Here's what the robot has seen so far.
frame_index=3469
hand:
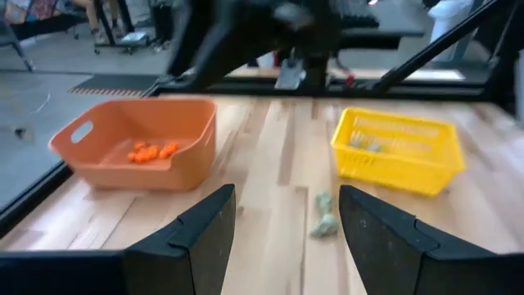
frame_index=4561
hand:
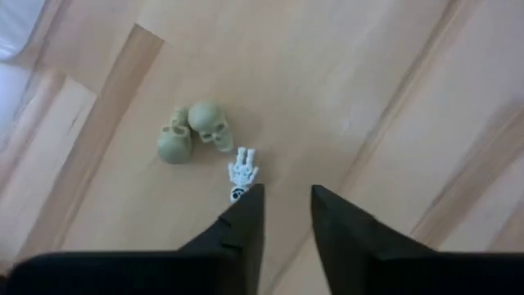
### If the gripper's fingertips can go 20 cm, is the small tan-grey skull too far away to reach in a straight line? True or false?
false

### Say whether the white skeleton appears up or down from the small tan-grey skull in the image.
down

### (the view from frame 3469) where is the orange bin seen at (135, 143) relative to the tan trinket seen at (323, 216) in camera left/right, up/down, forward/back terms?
left by 29.1 cm / up by 8.9 cm / forward by 15.2 cm

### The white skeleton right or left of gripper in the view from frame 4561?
left

